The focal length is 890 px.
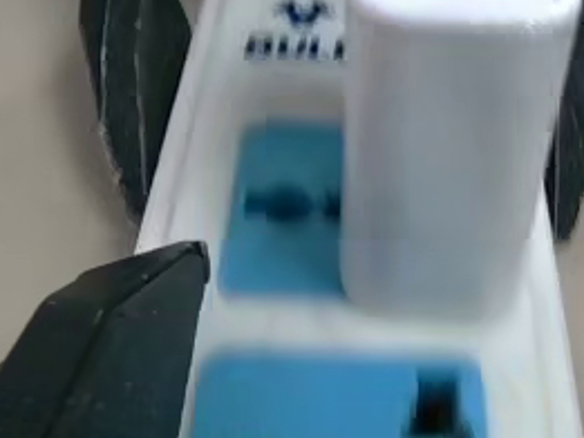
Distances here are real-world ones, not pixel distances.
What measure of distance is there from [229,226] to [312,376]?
29 millimetres

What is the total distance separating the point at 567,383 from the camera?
0.114 m

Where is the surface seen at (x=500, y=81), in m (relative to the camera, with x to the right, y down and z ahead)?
(0.023, -0.015, 0.094)

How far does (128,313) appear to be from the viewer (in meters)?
0.082

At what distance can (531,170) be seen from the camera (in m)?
0.102

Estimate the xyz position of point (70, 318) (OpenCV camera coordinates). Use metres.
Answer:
(-0.019, 0.009, 0.080)

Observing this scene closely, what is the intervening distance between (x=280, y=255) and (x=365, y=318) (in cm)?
1.6

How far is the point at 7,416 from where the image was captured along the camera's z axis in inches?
2.72

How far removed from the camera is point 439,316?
11.9 centimetres

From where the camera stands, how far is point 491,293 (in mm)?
116

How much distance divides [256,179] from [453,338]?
0.041 meters

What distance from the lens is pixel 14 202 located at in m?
0.192

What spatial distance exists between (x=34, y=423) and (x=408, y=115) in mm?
51

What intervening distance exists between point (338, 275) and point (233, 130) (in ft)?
0.112

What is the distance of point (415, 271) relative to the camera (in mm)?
114

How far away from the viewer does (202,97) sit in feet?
0.496

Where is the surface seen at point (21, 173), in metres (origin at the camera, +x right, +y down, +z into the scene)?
(-0.057, -0.010, 0.197)

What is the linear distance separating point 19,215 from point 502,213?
116 mm
